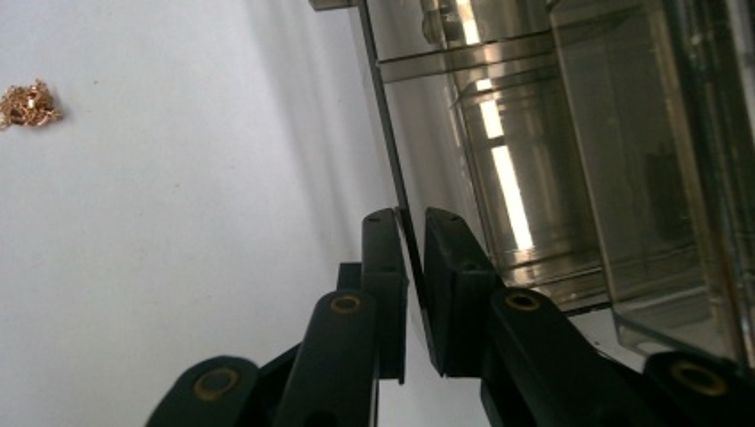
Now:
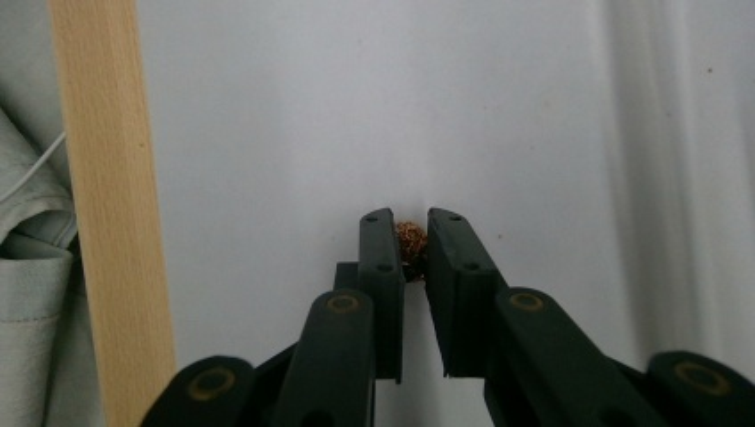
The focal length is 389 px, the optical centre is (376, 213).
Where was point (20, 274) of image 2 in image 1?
out of view
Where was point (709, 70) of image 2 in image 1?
out of view
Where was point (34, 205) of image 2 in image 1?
out of view
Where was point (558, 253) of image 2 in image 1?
[143, 91]
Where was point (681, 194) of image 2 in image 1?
[227, 39]
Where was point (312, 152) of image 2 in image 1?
out of view
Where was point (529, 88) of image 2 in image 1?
out of view
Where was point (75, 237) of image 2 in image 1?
out of view
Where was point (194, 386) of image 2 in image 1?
on the gripper
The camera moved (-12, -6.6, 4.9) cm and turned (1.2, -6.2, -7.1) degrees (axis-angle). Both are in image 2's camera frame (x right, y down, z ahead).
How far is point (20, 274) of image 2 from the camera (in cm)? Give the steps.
In image 1: out of view, so can't triangulate
Depth by eye ≈ 15.2 cm
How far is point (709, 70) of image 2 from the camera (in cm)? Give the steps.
In image 1: out of view, so can't triangulate
Depth by eye ≈ 10.9 cm
